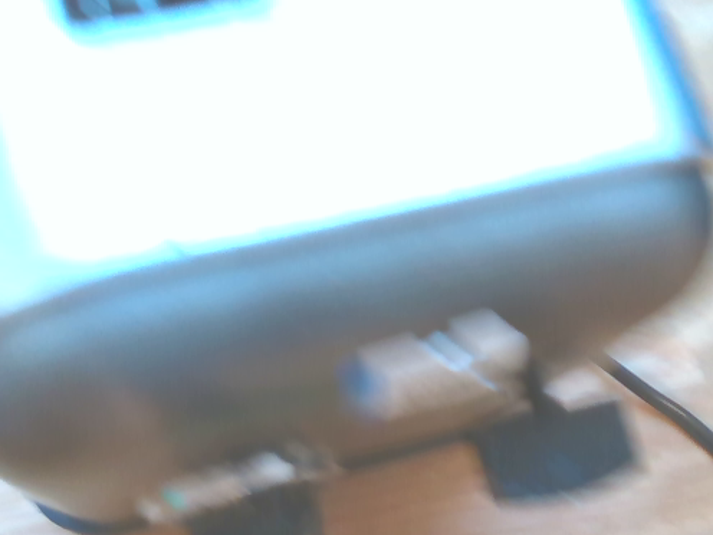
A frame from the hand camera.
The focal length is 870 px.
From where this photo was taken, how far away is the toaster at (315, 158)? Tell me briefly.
Roughly 5.8 inches.
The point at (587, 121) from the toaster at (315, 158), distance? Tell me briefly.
Estimated: 2.0 inches.
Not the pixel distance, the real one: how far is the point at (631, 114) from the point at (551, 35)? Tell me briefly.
Straight line: 0.8 inches.
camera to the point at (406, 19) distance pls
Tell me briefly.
Close to 6.2 inches.
